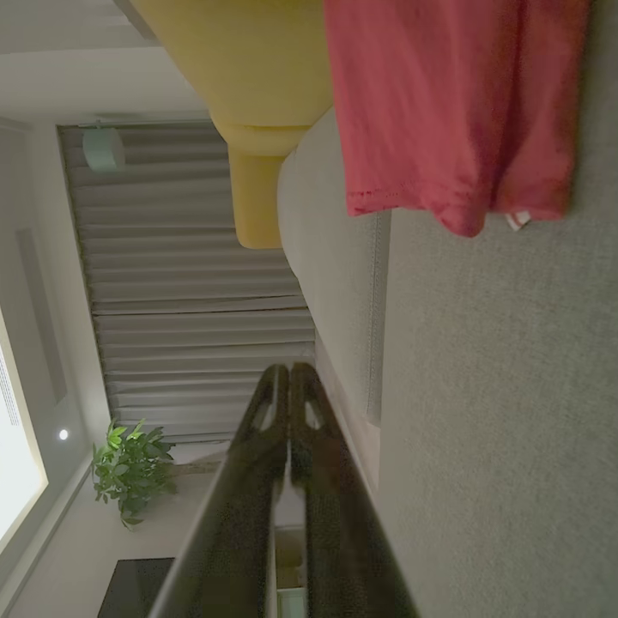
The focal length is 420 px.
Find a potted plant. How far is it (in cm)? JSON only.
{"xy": [131, 469], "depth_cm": 333.7}
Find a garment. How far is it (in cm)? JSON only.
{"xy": [440, 103], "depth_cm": 18.0}
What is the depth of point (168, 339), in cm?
394.6
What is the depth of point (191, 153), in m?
3.41
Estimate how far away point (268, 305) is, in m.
3.87
